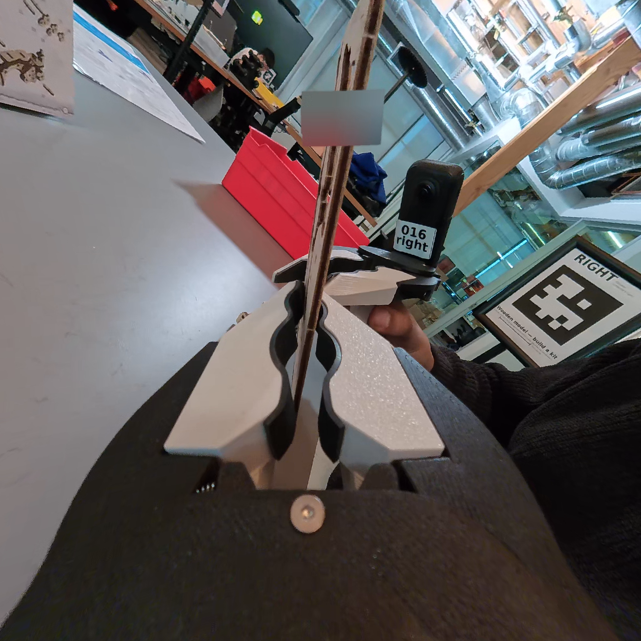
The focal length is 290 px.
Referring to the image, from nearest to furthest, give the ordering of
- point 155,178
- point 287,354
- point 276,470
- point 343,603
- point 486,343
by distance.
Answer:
point 343,603, point 287,354, point 276,470, point 155,178, point 486,343

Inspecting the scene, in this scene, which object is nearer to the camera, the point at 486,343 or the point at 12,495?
the point at 12,495

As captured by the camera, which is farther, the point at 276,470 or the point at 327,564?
the point at 276,470

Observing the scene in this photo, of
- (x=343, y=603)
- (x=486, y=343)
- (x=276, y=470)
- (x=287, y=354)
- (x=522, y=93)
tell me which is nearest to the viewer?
(x=343, y=603)

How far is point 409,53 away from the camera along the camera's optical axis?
8.523 feet

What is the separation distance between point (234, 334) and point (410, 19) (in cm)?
586.6

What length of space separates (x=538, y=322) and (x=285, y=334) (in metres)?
0.886

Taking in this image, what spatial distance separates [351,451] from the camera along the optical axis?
0.072 meters

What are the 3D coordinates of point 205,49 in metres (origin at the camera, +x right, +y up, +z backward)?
(-0.978, 2.288, -2.378)

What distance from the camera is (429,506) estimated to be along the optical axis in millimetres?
52

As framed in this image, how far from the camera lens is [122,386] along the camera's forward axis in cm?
16.3

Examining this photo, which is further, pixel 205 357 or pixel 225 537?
pixel 205 357

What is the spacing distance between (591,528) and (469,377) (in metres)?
0.169

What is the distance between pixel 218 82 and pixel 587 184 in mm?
4256

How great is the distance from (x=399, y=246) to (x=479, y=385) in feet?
0.709

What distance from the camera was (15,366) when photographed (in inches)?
5.20

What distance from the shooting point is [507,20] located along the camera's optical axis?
11.312 ft

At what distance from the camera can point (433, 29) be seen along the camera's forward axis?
401.8cm

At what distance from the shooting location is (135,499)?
55 mm

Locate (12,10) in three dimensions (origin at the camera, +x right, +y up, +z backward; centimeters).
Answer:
(-23.6, 23.7, -21.1)

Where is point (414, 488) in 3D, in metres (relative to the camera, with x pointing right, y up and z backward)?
(0.019, -0.034, -0.059)

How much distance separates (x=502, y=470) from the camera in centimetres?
6.3

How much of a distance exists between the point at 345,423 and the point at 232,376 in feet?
0.115
